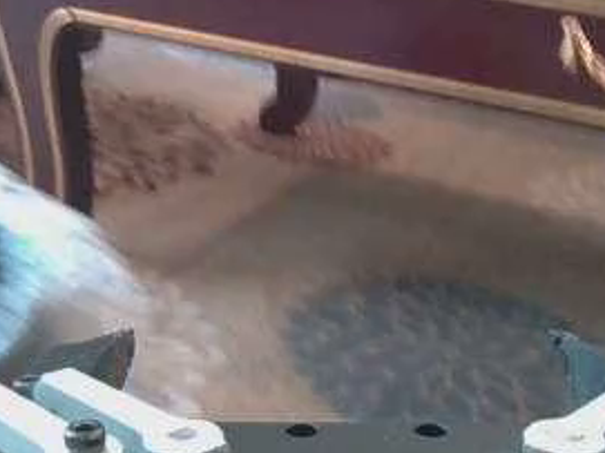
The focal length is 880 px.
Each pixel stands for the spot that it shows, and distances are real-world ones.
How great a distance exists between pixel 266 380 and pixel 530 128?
1.202m

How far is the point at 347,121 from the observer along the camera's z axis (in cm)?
179.6

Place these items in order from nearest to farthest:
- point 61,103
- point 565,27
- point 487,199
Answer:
1. point 565,27
2. point 61,103
3. point 487,199

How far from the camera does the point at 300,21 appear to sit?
0.814 metres

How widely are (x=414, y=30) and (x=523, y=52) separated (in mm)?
99

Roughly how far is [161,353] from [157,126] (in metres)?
0.780

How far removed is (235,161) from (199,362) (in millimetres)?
635

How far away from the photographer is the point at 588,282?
3.945 feet

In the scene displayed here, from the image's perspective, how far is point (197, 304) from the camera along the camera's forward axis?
3.349ft

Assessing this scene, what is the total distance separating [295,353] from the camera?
94.6 centimetres

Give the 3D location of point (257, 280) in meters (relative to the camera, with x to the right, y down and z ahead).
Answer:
(-0.056, 0.065, 1.099)

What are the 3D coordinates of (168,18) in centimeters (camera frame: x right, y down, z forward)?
(-13.5, -21.0, 86.8)

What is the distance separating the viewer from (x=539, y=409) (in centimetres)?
89.9

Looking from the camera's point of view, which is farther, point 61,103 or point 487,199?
point 487,199

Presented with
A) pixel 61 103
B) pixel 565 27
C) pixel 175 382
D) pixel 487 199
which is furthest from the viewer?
pixel 487 199

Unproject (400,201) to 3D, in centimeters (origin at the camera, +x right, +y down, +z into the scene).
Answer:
(15.6, -4.1, 139.9)

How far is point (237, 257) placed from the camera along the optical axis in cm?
114.7

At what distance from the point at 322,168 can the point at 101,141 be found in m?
0.387

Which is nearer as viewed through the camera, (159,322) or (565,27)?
(565,27)

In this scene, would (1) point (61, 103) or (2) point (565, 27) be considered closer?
(2) point (565, 27)

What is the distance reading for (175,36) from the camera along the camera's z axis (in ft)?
2.858

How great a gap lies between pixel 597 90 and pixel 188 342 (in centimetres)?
48.9

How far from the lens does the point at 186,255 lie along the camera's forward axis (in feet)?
3.732
